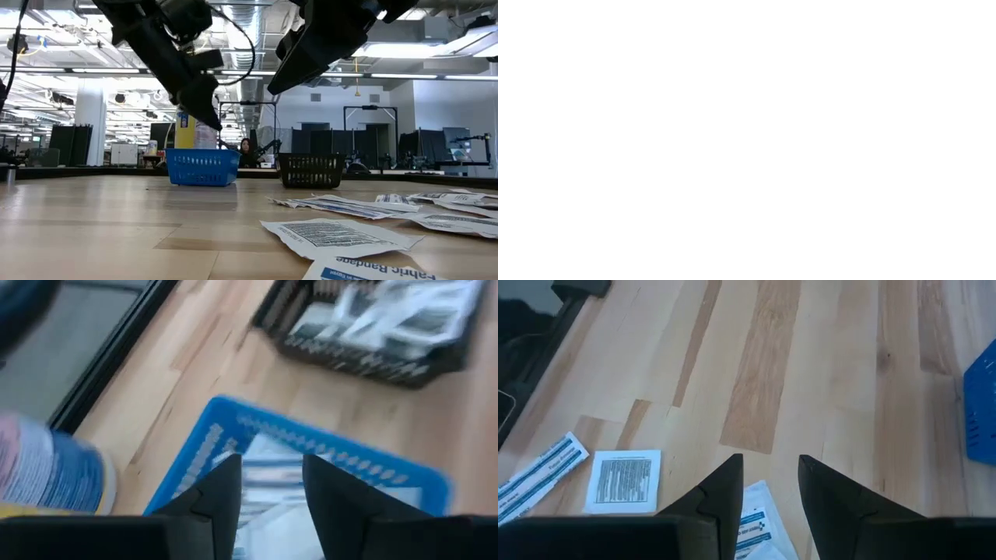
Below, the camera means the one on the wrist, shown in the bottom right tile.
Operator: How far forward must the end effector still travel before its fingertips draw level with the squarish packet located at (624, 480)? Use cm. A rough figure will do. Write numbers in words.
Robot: eight centimetres
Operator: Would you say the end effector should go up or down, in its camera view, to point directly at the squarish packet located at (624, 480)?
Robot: down
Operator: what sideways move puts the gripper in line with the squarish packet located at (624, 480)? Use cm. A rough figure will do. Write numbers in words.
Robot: left eleven centimetres
